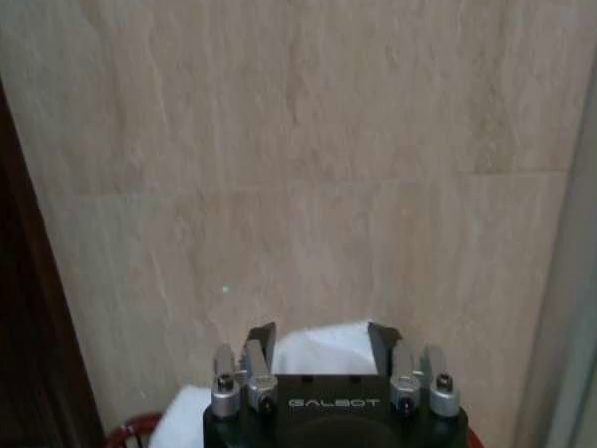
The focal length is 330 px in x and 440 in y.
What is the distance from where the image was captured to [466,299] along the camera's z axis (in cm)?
32.8

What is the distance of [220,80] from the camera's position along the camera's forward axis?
0.277 metres

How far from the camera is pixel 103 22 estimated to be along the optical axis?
0.268 meters

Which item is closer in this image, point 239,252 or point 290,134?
point 290,134

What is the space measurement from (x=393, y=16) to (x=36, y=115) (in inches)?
12.30

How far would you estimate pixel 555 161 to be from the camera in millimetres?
287

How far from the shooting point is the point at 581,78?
0.875ft

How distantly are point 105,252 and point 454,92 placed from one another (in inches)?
13.62

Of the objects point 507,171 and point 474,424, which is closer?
point 507,171

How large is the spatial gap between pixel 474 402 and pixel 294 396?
324 mm

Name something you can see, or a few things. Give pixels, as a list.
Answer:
- towel (178,411)

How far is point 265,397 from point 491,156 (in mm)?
264

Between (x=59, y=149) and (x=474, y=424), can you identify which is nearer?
(x=59, y=149)

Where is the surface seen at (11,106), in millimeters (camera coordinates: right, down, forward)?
(-250, -76, 289)

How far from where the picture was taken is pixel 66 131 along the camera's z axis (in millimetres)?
294

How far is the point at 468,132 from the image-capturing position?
0.926ft

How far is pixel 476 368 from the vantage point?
1.149 feet

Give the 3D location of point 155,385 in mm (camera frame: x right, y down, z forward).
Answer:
(-164, 139, 373)
